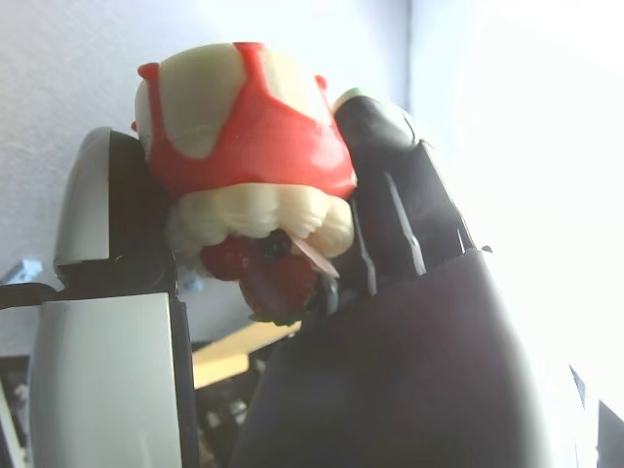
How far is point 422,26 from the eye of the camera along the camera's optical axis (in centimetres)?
31.9

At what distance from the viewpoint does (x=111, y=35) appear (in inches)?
7.44

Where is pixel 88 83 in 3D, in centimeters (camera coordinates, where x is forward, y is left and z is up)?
(20.2, 15.8, 10.7)

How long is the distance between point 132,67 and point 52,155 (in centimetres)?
8.7

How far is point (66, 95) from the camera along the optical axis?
7.89 inches

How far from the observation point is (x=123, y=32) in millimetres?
191

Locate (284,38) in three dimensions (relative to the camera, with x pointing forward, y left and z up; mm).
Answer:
(260, 40, 171)

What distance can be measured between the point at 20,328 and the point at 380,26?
1.655 ft

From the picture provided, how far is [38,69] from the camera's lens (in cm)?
18.1

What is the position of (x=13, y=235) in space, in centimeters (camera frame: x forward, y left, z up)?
(25.7, 26.4, 1.1)

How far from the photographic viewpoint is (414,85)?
401 millimetres

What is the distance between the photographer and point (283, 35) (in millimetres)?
257

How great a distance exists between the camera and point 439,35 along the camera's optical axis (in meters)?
0.309

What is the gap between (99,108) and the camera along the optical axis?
21.9 cm
